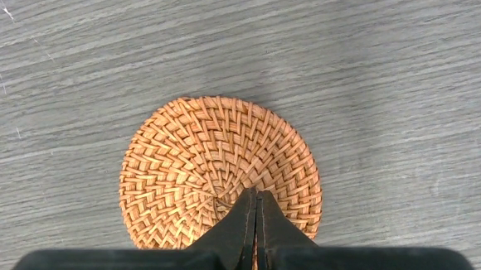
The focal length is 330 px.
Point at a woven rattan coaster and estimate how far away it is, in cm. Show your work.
Position in the image: (203, 149)
Opposite edges: (120, 178), (314, 163)
Apparent size = √((314 − 120)² + (178 − 163)²) = 195 px
Physical size ≈ 9.4 cm
Depth = focal length × physical size / apparent size = 330 × 9.4 / 195 = 15.9 cm
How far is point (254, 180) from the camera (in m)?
0.152
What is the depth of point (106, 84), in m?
0.158
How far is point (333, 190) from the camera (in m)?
0.155
